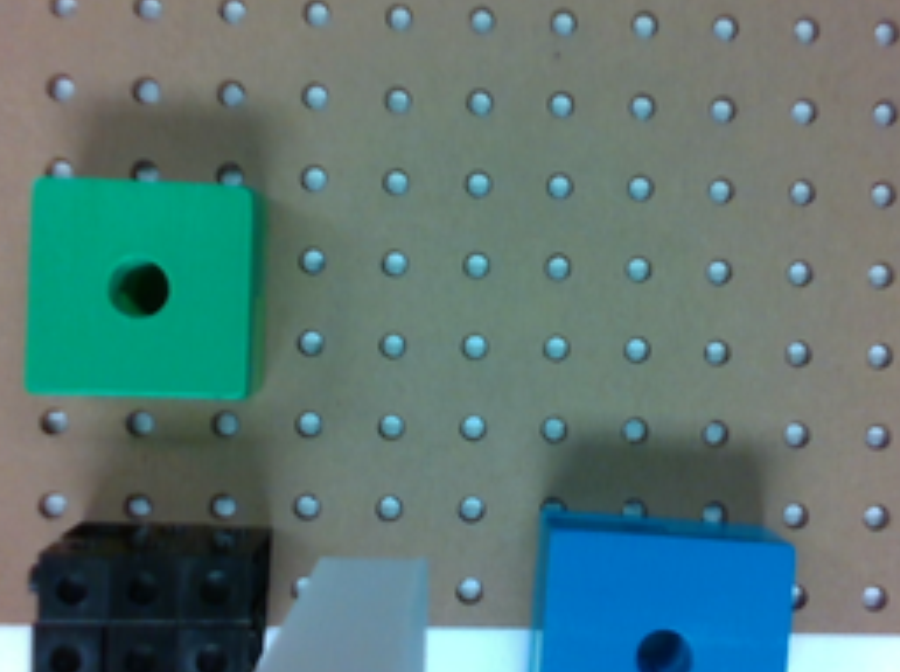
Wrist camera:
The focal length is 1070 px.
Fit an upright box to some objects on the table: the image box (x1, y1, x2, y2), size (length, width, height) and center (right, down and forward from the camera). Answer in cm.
- green block: [25, 178, 266, 399], [6.2, 5.9, 3.1], [-8.5, -1.4, 31.6] cm

